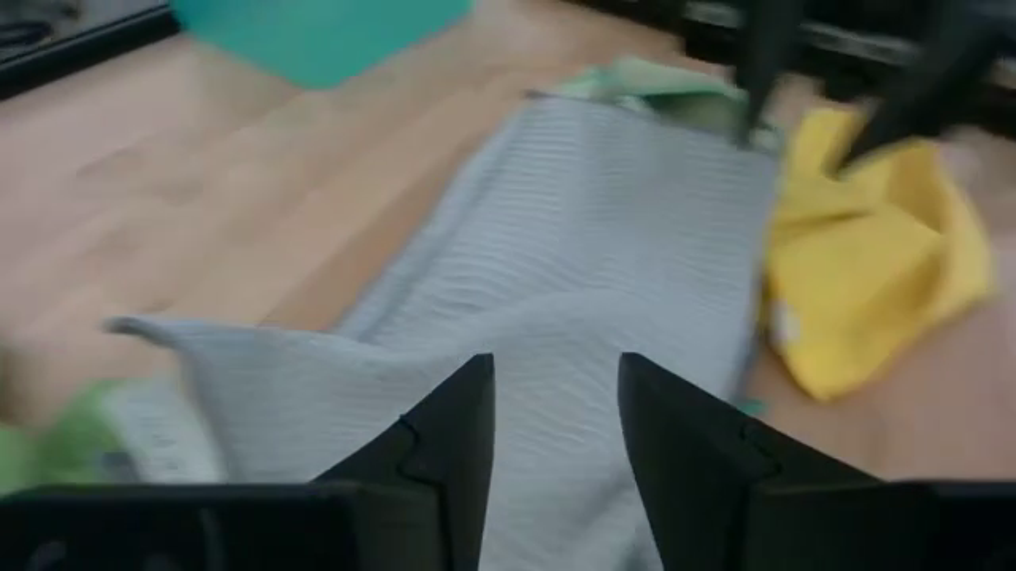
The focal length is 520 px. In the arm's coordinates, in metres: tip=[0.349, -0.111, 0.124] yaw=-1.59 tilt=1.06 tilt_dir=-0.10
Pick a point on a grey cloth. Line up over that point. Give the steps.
Grey cloth: at (580, 259)
Where the gripper would land: (504, 520)
Error right in the image: about 0.038 m
Error up in the image: about 0.134 m
Image right, in the arm's axes = (cos(yaw), sin(yaw)) = (cos(-1.59), sin(-1.59)) = (-0.019, -1.000)
Image up, in the arm's axes = (-sin(yaw), cos(yaw)) = (1.000, -0.019)
Move = error right * image right + error up * image up = 0.038 * (-0.019, -1.000) + 0.134 * (1.000, -0.019) = (0.133, -0.041) m
Target = tip + move = (0.349, -0.111) + (0.133, -0.041) = (0.482, -0.152) m
Length of the move = sqrt(0.133^2 + (-0.041)^2) = 0.139 m
Lined up already (within 0.02 m)? 0.139 >= 0.02, so no
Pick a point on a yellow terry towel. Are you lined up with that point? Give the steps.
Yellow terry towel: at (880, 256)
Where the gripper would land: (504, 520)
Error right in the image: about 0.220 m
Error up in the image: about 0.154 m
Image right, in the arm's axes = (cos(yaw), sin(yaw)) = (cos(-1.59), sin(-1.59)) = (-0.019, -1.000)
Image up, in the arm's axes = (-sin(yaw), cos(yaw)) = (1.000, -0.019)
Move = error right * image right + error up * image up = 0.220 * (-0.019, -1.000) + 0.154 * (1.000, -0.019) = (0.150, -0.223) m
Target = tip + move = (0.349, -0.111) + (0.150, -0.223) = (0.499, -0.334) m
Length of the move = sqrt(0.150^2 + (-0.223)^2) = 0.269 m
Lined up (within 0.02 m)? 0.269 >= 0.02, so no
